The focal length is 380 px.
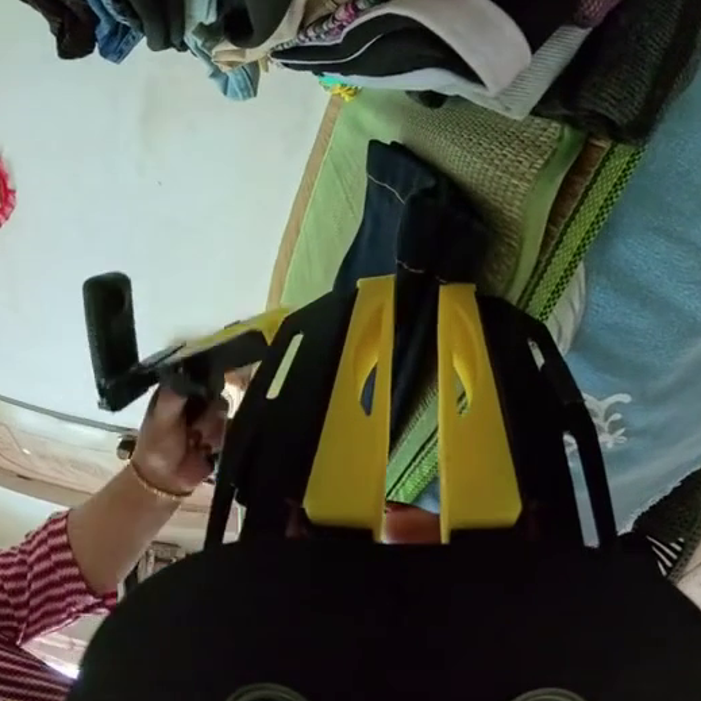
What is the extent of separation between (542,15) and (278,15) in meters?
0.13

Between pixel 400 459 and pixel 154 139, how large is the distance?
55.96 inches

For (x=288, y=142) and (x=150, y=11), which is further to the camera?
(x=288, y=142)

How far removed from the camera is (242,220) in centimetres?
143.5

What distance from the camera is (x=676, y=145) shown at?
0.12 m

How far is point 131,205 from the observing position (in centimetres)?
131.1

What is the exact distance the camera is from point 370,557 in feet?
0.18

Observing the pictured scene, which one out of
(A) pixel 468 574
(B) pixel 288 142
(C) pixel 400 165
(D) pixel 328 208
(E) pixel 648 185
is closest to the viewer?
(A) pixel 468 574

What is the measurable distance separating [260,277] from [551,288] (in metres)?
1.55

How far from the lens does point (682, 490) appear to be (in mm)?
564

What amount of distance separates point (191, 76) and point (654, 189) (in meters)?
1.43

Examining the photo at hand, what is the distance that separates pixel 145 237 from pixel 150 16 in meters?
1.40

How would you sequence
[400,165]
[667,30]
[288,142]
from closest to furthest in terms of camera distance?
[667,30]
[400,165]
[288,142]

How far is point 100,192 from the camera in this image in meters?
1.25

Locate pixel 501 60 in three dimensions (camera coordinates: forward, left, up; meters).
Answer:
(0.084, -0.042, 0.085)

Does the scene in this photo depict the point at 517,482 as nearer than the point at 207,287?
Yes

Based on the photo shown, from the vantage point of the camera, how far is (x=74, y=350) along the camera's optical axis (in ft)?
5.62

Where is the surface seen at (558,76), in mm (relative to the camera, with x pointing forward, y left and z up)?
(110, -80, 108)

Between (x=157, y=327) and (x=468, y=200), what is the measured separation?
1758mm

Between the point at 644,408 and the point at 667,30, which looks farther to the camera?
the point at 644,408

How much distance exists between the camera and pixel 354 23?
149 mm

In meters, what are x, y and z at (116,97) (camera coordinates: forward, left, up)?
(1.027, 0.869, 0.830)

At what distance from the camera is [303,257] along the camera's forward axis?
1022 mm
